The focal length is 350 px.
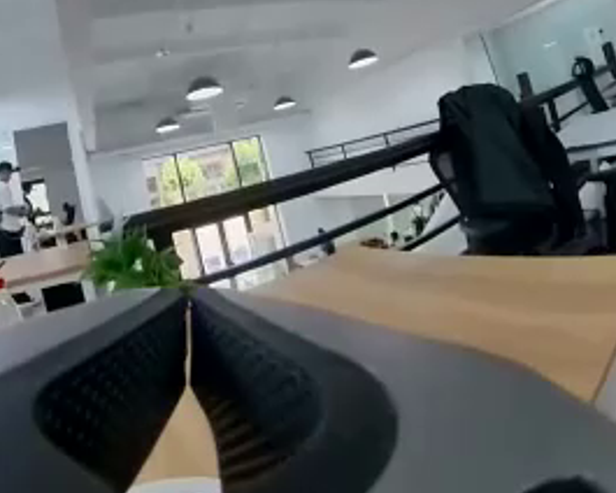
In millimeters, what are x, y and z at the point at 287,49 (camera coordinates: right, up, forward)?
(-231, 3748, 6208)

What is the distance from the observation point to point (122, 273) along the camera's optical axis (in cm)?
64.3

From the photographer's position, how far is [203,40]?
4.917 metres

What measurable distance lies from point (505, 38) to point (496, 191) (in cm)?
569.8

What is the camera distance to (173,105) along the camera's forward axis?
634.9 cm

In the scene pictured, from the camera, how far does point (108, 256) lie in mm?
643

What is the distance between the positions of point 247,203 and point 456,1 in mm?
6300

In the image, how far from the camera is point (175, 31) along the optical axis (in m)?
4.429

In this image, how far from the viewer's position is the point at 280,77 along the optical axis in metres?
6.918

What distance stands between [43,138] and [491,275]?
575.2 cm

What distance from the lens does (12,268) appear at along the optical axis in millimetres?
1558

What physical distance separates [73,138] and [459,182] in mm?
5414

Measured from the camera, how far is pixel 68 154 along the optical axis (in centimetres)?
449.9

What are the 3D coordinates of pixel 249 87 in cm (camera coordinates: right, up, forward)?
(-109.7, 327.6, 681.3)

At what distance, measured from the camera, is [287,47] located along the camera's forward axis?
6123 millimetres

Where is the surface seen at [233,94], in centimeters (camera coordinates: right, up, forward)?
(-142.8, 308.5, 669.1)

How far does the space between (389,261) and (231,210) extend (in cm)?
47.5
